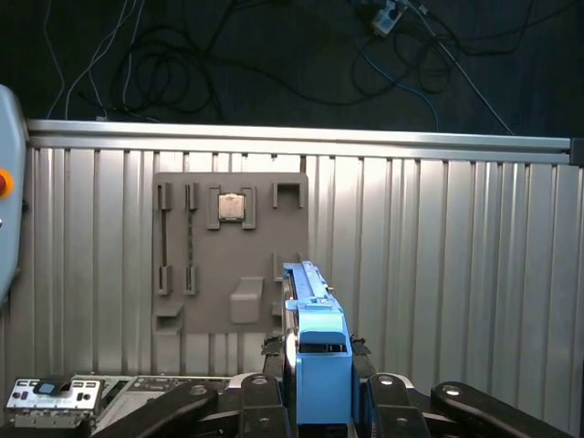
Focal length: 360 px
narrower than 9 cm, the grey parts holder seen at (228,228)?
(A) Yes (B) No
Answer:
B
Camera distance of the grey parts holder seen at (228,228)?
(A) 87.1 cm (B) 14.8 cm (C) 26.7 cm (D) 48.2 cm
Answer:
D
